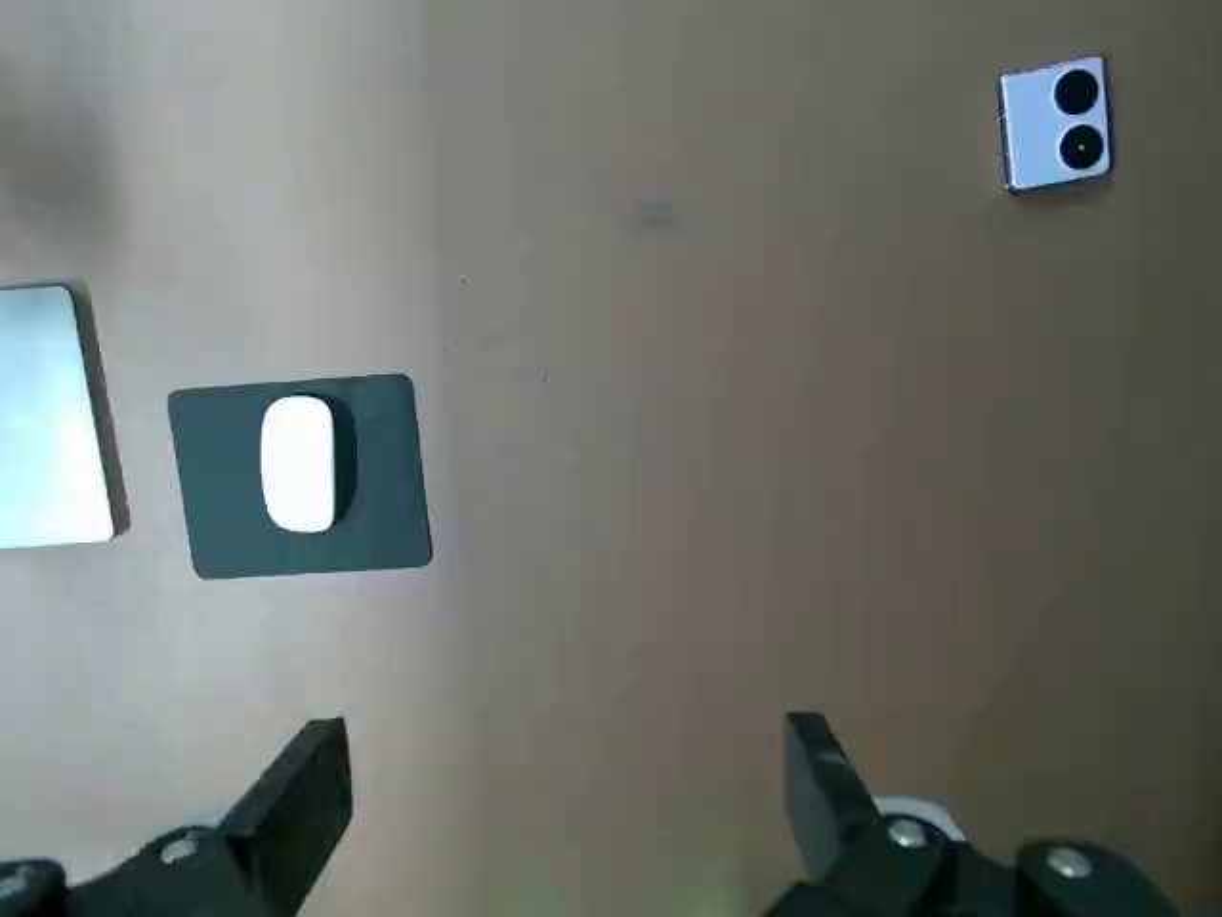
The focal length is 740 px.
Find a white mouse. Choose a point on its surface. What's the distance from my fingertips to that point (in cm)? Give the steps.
Where the fingertips would meet: pixel (572, 721), depth: about 15.6 cm
White mouse: pixel (298, 425), depth: about 59.3 cm
Forward = object depth - fingertip depth = 59.3 - 15.6 = 43.7 cm
Right of the fingertips: about -24.5 cm
Down from the fingertips: about -8.4 cm
Straight-line distance = sqrt(forward^2 + right^2 + down^2) = sqrt(43.7^2 + (-24.5)^2 + (-8.4)^2) = 50.8 cm
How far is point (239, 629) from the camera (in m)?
0.636
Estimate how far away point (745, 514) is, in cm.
61.2
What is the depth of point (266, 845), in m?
0.106
